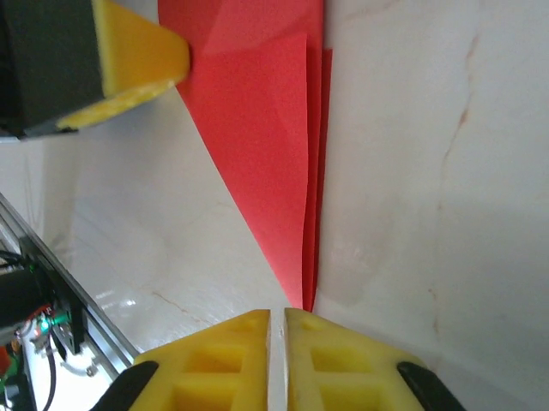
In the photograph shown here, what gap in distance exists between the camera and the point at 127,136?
0.671ft

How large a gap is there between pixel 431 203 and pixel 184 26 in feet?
0.42

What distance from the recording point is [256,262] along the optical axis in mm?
143

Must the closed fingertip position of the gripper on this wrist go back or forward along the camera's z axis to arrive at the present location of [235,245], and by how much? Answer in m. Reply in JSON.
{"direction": "forward", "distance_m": 0.056}

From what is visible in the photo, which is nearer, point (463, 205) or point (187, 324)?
point (463, 205)

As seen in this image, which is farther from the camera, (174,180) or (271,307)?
(174,180)

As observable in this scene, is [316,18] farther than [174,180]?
No

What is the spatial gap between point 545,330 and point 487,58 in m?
0.06

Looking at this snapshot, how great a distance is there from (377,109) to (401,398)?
0.07m

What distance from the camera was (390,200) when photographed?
97 mm

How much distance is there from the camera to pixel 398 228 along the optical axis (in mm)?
97

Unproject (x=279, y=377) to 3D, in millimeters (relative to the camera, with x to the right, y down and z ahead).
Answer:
(3, 75, 146)

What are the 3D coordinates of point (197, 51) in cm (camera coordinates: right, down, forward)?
(-3.2, -6.6, 14.4)

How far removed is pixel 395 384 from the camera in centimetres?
5.7

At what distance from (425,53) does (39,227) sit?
0.46 m

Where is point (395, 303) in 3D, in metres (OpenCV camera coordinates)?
(0.037, 0.030, 0.102)

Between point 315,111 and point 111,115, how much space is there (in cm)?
10.6

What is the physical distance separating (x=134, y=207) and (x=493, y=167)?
0.643 ft

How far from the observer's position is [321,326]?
0.258 ft

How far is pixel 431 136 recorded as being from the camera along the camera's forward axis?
0.285 feet

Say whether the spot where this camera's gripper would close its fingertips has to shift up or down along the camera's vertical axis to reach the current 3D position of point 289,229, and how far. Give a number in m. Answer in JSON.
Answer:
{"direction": "up", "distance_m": 0.025}

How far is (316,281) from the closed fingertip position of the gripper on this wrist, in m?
0.03

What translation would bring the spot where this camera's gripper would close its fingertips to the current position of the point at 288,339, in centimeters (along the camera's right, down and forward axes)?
(0.2, -0.5, -2.1)

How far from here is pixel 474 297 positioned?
86 millimetres

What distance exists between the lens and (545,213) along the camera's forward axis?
7.3cm

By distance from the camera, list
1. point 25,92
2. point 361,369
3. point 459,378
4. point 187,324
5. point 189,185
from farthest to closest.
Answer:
point 187,324 → point 189,185 → point 25,92 → point 459,378 → point 361,369

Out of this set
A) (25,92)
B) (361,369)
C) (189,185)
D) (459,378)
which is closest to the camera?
(361,369)
